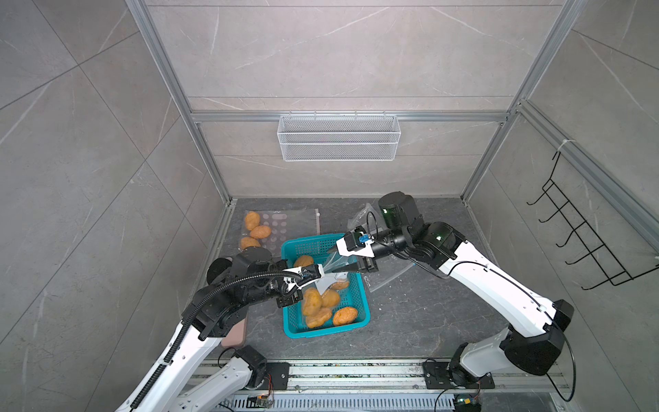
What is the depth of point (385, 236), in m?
0.541
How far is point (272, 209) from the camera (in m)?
1.193
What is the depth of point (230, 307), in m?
0.426
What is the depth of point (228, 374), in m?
0.590
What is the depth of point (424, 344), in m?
0.817
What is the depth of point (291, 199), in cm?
123.3
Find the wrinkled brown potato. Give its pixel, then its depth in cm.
(252, 218), 108.5 cm
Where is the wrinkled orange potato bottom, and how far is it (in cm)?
(345, 316), 80.9 cm
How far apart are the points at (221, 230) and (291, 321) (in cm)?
59.8
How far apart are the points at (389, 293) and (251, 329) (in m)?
0.498
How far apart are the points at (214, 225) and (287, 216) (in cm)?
35.9
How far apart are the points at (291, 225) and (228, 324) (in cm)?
71.4
